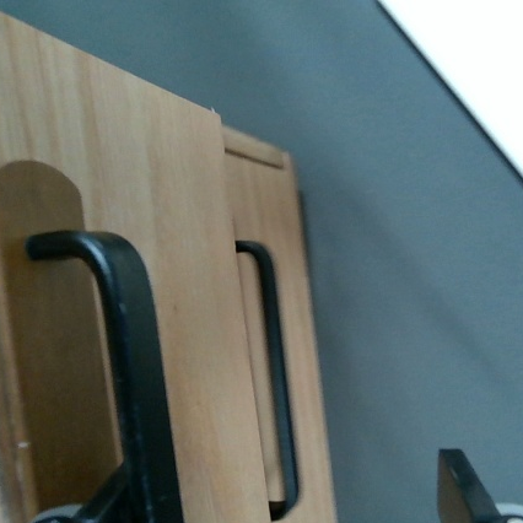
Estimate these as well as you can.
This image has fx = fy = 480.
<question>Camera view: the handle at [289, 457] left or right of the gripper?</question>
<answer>left</answer>
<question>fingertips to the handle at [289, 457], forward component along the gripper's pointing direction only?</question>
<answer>5 inches</answer>
